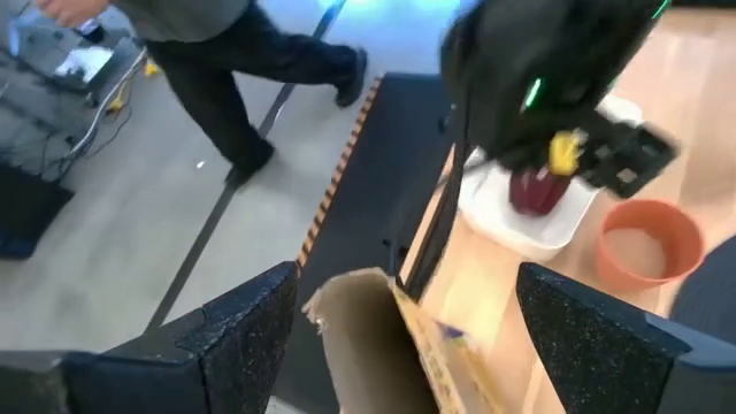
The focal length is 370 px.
For this image, determine the depth of the spot at pixel (78,73). A rough figure will do. Tell me briefly.
=> The range from the camera to the spot at pixel (78,73) is 2.5 m.
For this image, determine the depth of the spot at pixel (23,271). A rough figure will do. Tell me briefly.
=> The range from the camera to the spot at pixel (23,271) is 2.0 m.
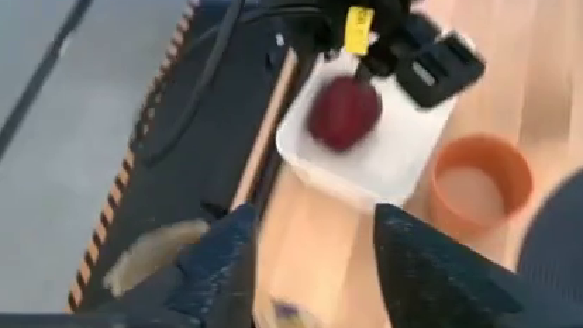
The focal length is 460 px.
For this image, determine the depth of the spot at pixel (30,197). A rough figure will do. Tell me briefly.
=> The range from the camera to the spot at pixel (30,197) is 1.5 m.
For this image, determine the depth of the spot at pixel (475,127). A rough figure will do. Tell me briefly.
=> The range from the camera to the spot at pixel (475,127) is 0.5 m.
